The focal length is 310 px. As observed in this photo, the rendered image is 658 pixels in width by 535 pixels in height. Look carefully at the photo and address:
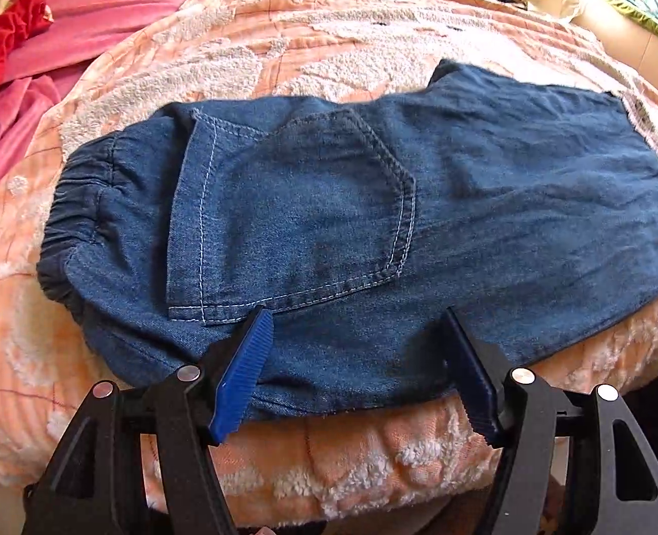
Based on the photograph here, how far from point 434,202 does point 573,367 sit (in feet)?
0.399

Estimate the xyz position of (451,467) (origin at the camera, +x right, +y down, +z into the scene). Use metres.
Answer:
(0.056, 0.099, 0.122)

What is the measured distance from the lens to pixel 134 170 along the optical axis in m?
0.113

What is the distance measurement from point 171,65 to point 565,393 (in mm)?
395

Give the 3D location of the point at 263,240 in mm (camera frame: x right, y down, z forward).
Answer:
(-26, -11, 123)

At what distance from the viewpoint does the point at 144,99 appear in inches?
9.29

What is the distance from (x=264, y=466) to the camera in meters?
0.115

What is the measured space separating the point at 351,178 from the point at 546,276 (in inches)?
4.16

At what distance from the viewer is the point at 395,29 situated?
30.2cm

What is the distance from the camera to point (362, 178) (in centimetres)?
14.8

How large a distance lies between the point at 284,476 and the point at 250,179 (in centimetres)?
13.3

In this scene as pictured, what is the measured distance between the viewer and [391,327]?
0.378 feet

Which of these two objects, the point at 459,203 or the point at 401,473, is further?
the point at 459,203

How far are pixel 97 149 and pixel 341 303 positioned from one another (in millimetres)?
132

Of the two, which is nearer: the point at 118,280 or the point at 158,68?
the point at 118,280

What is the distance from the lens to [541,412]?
0.055 metres

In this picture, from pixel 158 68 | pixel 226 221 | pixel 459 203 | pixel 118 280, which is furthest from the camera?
pixel 158 68

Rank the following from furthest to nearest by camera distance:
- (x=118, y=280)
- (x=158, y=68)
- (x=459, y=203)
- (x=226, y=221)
(x=158, y=68) → (x=459, y=203) → (x=226, y=221) → (x=118, y=280)

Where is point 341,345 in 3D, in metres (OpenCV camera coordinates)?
(0.004, 0.028, 0.111)

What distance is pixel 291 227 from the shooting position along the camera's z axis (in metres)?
0.130

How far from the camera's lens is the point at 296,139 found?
5.87 inches

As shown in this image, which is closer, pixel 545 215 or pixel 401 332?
pixel 401 332

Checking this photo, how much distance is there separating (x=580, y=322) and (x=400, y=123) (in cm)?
14.2
